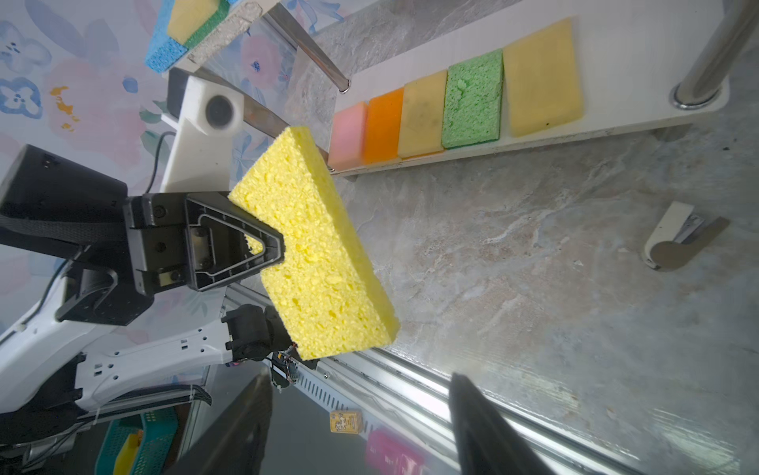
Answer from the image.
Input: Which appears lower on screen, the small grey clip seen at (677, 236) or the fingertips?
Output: In the image, the fingertips appear lower than the small grey clip seen at (677, 236).
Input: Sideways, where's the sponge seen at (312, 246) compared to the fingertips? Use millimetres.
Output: 30 millimetres left, more or less.
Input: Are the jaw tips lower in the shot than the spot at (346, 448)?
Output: No.
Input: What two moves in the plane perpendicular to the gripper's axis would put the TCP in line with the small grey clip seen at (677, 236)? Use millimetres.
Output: Go 316 millimetres right and 31 millimetres down.
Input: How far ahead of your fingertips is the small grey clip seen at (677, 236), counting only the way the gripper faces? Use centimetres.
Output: Around 18.1 centimetres forward.
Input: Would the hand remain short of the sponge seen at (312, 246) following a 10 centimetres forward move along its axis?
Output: No
